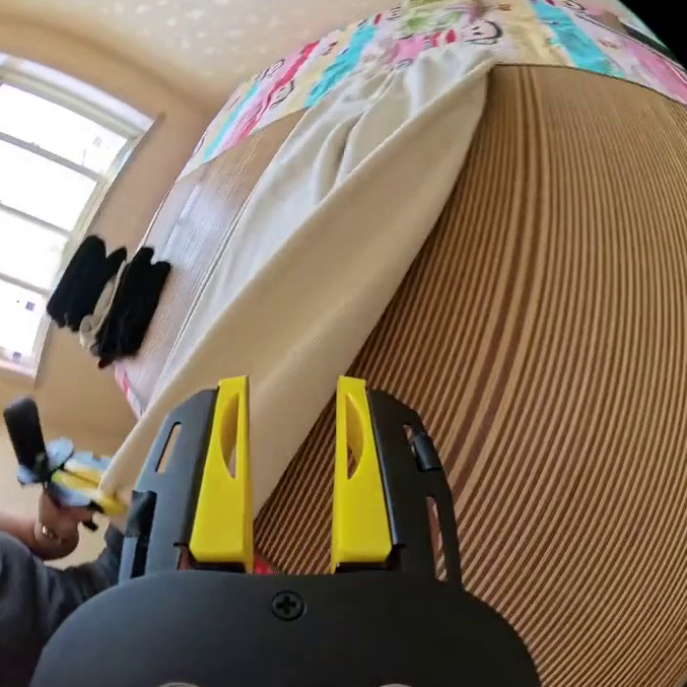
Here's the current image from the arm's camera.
Tell me how far into the scene the spot at <49, 255> sits, measured from the camera. No need to be exact. around 1.2 meters
Which is further off, the spot at <48, 396> or the spot at <90, 445>? the spot at <90, 445>
From this vantage point, how far off is the spot at <94, 409>? No need to be exact. around 1.4 meters
Which is closer to the camera if you compare the spot at <276, 129> and the spot at <94, 160>? the spot at <276, 129>
Tell me the distance from the viewpoint to the spot at <58, 407>. No need to be exact. around 1.2 meters
